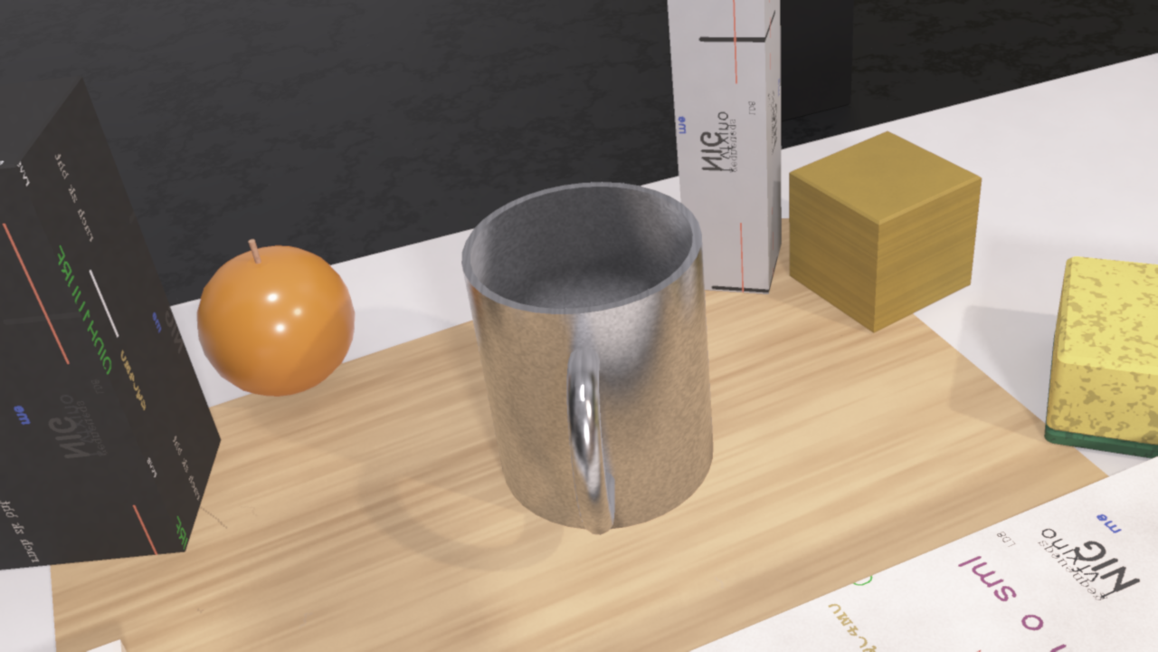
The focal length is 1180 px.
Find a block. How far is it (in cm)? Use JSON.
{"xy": [882, 228], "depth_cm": 46.8}
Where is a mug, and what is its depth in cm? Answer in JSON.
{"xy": [592, 344], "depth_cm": 37.6}
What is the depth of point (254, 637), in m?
0.402
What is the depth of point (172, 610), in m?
0.416
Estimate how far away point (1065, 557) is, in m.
0.366
